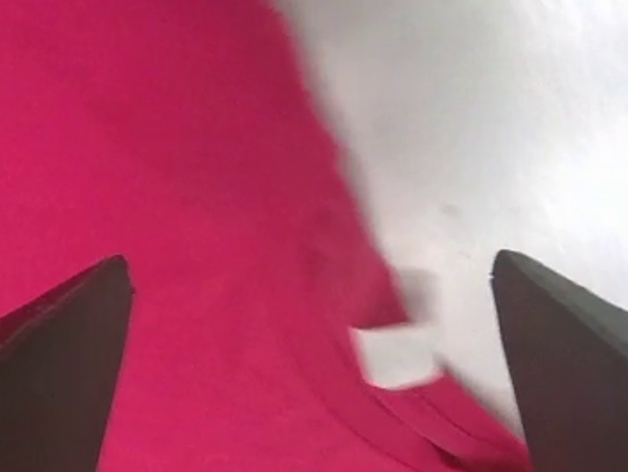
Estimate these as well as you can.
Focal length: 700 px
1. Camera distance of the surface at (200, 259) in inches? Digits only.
10.8
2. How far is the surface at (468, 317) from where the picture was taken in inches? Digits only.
10.6
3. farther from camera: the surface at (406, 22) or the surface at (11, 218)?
surface at (11, 218)
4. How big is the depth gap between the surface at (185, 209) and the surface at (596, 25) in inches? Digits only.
1.8
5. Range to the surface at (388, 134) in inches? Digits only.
9.6
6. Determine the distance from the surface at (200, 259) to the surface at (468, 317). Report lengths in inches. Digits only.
4.2
